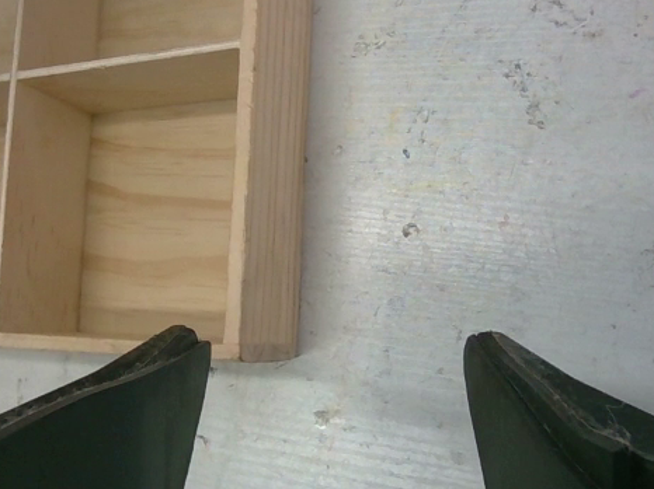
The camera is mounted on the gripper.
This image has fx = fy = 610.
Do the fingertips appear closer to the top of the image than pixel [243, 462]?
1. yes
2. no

1. yes

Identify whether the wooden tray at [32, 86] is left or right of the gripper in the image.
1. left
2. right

1. left

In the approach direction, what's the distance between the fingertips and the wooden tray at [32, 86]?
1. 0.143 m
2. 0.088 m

1. 0.143 m

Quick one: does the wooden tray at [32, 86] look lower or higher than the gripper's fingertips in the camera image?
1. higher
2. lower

1. higher

